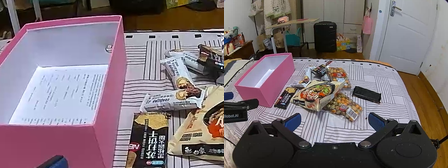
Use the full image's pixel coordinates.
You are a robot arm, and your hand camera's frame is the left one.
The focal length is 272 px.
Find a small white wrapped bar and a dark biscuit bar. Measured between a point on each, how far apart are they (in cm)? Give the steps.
Small white wrapped bar: pixel (170, 102), depth: about 41.4 cm
Dark biscuit bar: pixel (149, 144), depth: about 36.7 cm
Offset in the image plane: about 6.6 cm
Depth offset = 41.4 - 36.7 = 4.7 cm
Straight-line distance = sqrt(offset in the image plane^2 + depth offset^2) = sqrt(6.6^2 + 4.7^2) = 8.1 cm
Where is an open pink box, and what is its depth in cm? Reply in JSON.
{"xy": [32, 141], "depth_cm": 29.1}
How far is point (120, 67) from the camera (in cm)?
45.4
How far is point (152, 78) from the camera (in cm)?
51.2
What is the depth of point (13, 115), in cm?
44.4
